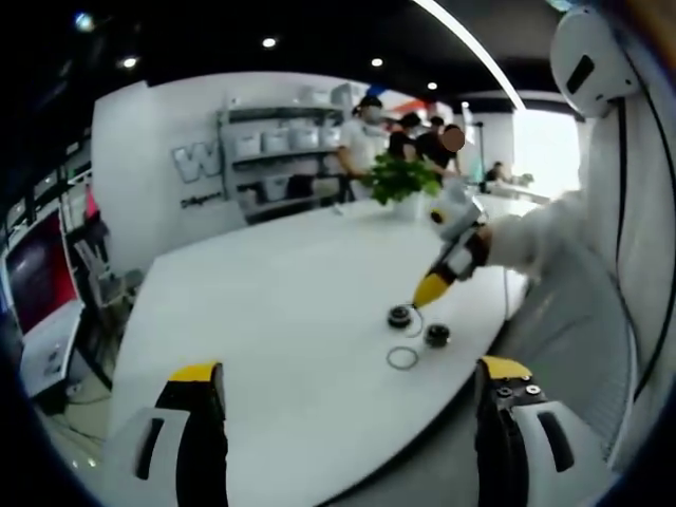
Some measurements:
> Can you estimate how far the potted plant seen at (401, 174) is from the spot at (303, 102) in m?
1.89 meters
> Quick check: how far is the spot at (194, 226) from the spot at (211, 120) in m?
1.68 meters
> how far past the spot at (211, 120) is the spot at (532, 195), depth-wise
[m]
0.36 meters
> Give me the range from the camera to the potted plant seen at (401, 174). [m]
0.88 meters
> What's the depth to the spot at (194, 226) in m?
1.24 meters
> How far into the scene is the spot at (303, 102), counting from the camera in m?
2.00 meters
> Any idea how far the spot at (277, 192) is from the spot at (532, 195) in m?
3.49 meters
